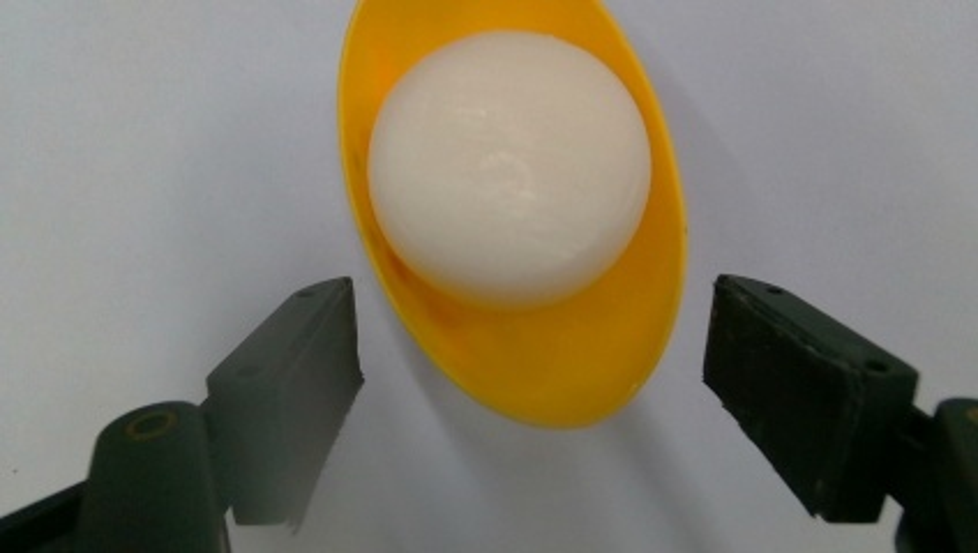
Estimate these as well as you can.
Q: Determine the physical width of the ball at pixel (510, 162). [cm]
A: 6.0 cm.
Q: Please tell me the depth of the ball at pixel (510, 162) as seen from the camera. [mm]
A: 101 mm.
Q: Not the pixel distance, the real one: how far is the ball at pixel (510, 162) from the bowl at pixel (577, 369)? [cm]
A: 4.8 cm.
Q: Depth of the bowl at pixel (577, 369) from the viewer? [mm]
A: 113 mm.
